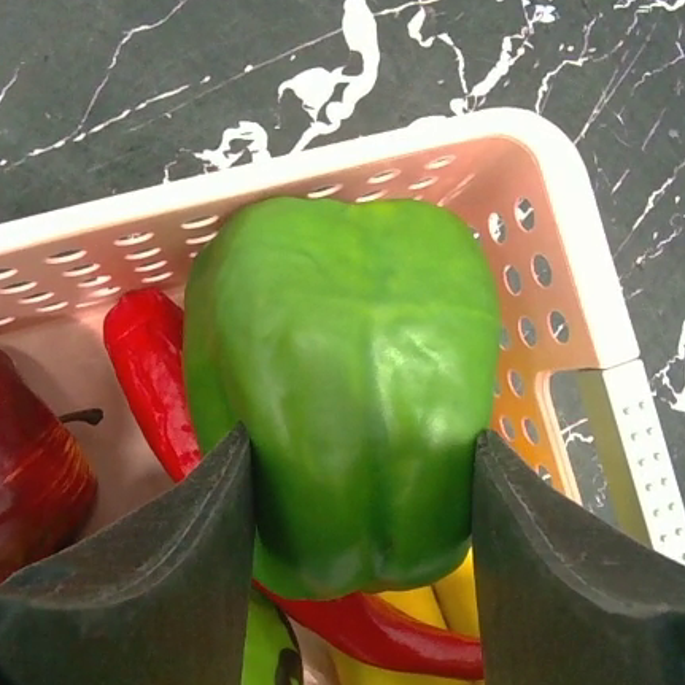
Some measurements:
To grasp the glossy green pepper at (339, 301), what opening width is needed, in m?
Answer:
~0.064 m
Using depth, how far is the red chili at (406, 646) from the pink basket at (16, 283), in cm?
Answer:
~12.9 cm
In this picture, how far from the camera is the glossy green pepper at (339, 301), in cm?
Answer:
~13.1 cm
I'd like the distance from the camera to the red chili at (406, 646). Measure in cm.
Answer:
~17.6 cm
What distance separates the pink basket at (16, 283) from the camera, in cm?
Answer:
~15.7 cm
